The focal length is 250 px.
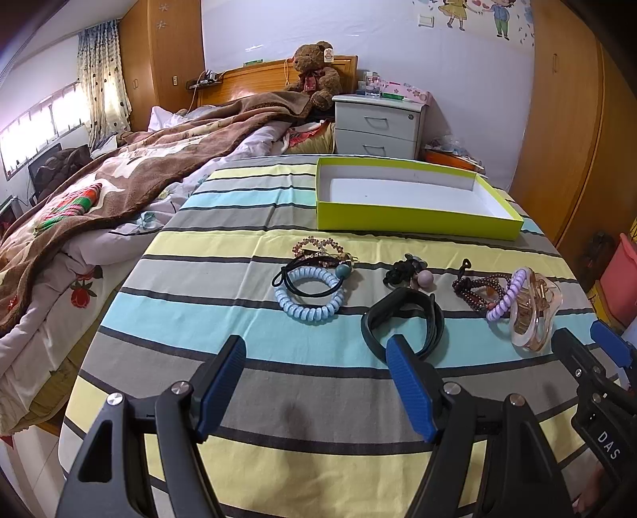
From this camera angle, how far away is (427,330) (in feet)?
0.549

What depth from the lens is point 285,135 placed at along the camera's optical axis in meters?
0.904

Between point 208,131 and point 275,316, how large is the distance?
1.186m

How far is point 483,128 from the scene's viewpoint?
0.975 m

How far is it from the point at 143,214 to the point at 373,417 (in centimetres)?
57.4

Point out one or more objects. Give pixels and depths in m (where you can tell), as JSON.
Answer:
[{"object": "black band", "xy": [402, 323]}, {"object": "purple coil tie", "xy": [507, 300]}, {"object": "dark bead bracelet", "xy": [476, 293]}, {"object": "green box", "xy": [414, 217], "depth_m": 0.242}, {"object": "striped cloth", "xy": [255, 383], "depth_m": 0.145}, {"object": "blue coil tie", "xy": [310, 312]}]

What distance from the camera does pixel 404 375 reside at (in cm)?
9.0

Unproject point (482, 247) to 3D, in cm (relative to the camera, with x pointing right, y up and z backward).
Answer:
(19.8, 3.2, -23.9)

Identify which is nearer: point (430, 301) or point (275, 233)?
point (430, 301)

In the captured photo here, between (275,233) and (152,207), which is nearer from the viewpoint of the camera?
(275,233)

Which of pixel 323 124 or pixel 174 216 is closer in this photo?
pixel 174 216

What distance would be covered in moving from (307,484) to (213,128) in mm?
1288

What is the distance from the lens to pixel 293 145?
88.9 cm

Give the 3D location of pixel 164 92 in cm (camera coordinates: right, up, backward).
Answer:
(-124.3, 150.3, -131.4)

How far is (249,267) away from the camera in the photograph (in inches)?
8.71

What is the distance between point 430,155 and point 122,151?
194.0 cm

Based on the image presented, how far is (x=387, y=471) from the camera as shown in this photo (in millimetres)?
101

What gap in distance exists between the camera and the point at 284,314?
18.5 cm
